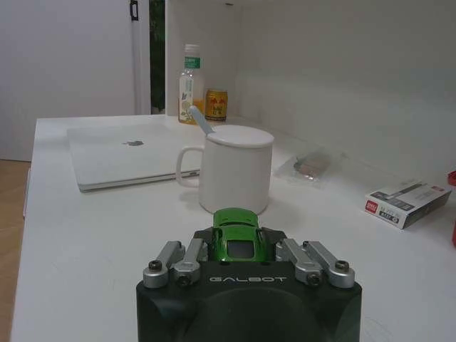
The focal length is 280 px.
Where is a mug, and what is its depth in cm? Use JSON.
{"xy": [235, 169], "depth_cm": 31.7}
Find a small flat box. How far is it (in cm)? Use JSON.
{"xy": [406, 202], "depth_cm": 36.5}
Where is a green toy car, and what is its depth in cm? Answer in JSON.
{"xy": [235, 237], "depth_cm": 18.6}
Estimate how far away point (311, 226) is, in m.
0.34
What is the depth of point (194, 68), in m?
0.73
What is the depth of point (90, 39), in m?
1.90
